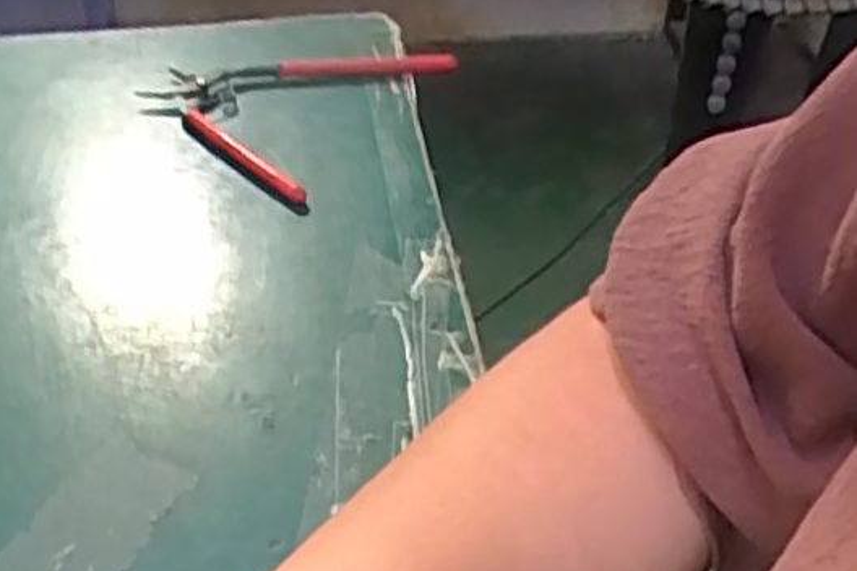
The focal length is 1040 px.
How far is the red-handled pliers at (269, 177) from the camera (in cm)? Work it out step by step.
Opposite edges: (136, 91), (452, 72)
Real span across the view ≈ 17.8 cm
Span in the image = sqrt((452 - 136)^2 + (91 - 72)^2) = 317 px
Depth = focal length * real span / span in the image = 1040 * 17.8 / 317 = 58.4 cm
